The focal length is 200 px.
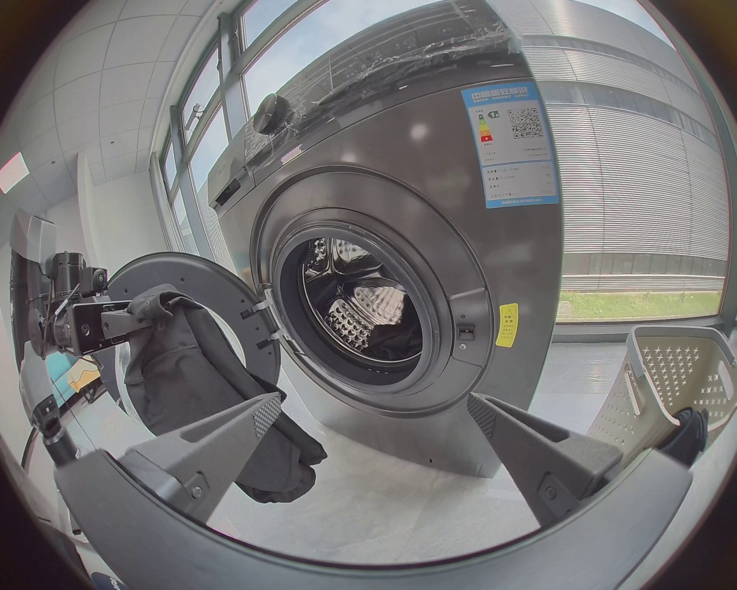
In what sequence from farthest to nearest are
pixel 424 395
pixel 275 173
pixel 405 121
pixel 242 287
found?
1. pixel 242 287
2. pixel 424 395
3. pixel 275 173
4. pixel 405 121

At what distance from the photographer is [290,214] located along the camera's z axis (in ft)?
0.895

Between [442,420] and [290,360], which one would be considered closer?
[442,420]

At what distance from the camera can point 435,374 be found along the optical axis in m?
0.270

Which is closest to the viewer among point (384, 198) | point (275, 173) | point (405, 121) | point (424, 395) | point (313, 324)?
point (405, 121)

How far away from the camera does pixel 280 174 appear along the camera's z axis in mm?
236

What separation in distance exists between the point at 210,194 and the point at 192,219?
230.2 centimetres

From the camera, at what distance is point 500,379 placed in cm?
21.5

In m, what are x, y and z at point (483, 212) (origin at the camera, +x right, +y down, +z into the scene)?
(0.101, -0.073, 0.155)

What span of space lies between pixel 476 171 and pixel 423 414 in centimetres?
36.8

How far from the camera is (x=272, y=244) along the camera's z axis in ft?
1.067

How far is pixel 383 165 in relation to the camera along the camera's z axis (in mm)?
178

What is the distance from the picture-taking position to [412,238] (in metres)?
0.206

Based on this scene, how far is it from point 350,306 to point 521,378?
21.38 inches

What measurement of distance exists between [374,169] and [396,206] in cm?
4.4

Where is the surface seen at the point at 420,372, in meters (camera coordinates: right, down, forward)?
(0.077, 0.115, 0.282)

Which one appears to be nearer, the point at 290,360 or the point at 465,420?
the point at 465,420

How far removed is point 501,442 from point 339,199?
25.7 cm

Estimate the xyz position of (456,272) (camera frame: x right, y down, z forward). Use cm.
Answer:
(9.1, -2.4, 19.6)

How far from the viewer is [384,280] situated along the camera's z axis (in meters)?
0.595

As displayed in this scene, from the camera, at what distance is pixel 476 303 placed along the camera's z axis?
0.198m

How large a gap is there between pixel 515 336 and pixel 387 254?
0.559 ft
